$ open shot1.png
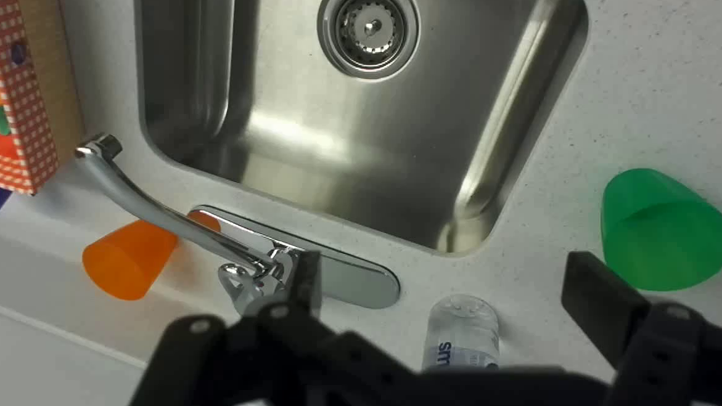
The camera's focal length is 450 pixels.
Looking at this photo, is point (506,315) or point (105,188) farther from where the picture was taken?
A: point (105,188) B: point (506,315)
B
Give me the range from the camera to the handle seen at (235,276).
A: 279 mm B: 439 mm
B
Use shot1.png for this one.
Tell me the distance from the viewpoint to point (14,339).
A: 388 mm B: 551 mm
B
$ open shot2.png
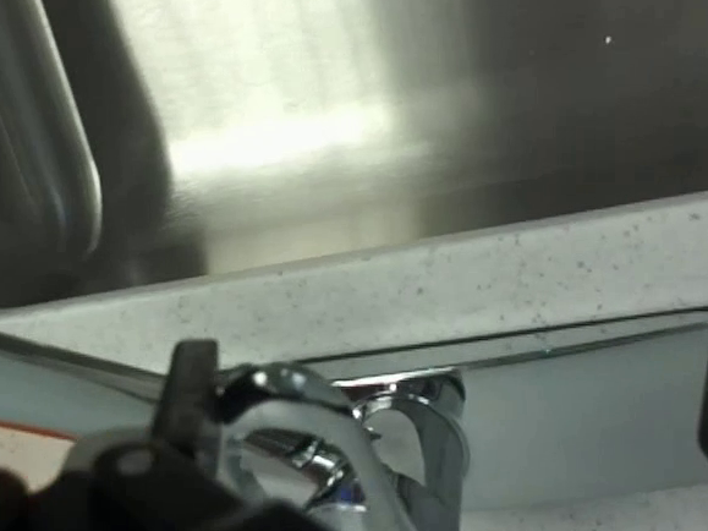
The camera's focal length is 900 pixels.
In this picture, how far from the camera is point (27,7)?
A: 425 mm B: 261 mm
A
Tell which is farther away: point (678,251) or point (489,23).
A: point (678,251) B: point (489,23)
B
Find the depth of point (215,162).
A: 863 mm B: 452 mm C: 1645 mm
B
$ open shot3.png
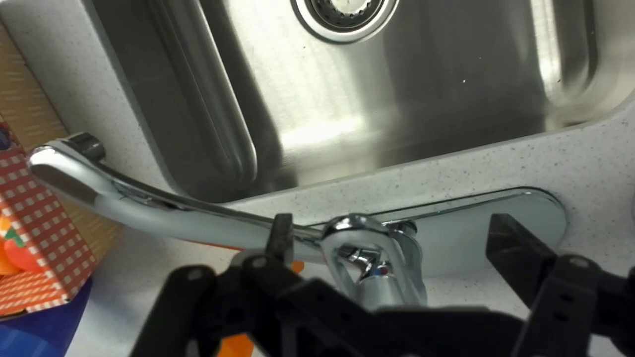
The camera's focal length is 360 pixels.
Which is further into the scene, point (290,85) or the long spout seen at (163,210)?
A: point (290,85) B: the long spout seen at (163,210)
A
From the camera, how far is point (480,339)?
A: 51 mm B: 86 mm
B
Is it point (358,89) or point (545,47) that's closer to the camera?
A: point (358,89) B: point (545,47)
B
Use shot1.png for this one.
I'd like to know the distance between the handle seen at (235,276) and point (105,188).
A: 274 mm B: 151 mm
B
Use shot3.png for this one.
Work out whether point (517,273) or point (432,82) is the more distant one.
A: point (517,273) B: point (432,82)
B
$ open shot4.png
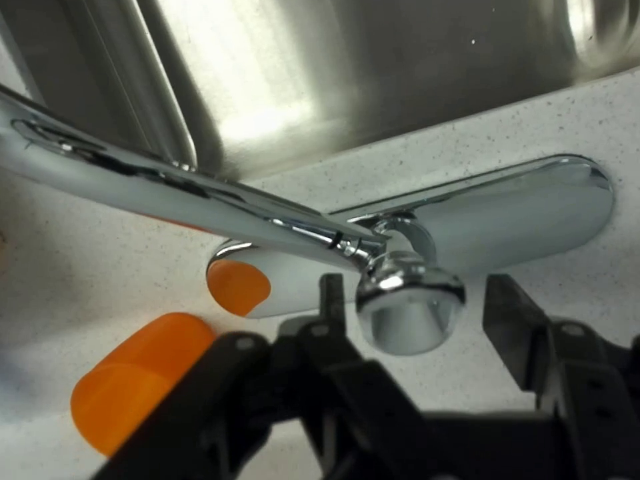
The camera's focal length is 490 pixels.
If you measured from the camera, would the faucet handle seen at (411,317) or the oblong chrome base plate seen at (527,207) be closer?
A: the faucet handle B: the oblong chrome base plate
A
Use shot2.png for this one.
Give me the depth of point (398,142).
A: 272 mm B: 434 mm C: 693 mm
B
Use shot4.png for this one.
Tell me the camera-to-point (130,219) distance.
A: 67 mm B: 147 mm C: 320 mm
C
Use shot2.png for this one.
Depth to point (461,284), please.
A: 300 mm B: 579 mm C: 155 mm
A
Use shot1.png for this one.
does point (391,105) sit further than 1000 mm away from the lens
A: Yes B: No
B
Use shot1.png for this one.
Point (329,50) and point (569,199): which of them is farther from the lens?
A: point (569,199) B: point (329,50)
B
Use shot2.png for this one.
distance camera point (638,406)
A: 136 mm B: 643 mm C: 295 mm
C
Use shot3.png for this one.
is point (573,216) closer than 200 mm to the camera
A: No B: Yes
A
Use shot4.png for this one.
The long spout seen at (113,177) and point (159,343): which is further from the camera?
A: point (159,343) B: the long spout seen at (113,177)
A
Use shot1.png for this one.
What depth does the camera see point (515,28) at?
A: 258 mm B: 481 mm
B
